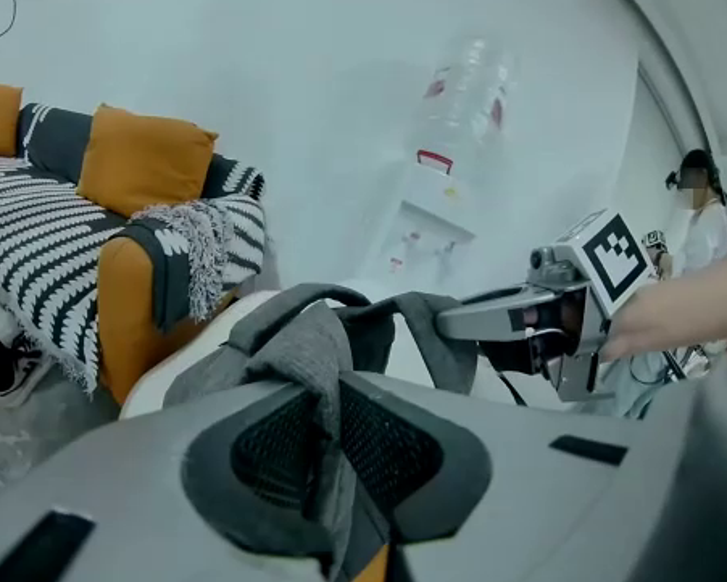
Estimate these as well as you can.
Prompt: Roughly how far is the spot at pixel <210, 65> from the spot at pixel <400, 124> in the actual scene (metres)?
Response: 0.756 m.

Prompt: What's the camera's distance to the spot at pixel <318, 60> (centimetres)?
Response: 62.1 cm.

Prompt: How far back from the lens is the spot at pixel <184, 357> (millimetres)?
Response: 352 mm.

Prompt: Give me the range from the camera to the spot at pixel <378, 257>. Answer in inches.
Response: 26.2 in.

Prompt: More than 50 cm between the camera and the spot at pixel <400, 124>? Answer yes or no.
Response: Yes.

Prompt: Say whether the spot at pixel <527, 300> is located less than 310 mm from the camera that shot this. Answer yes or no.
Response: Yes.

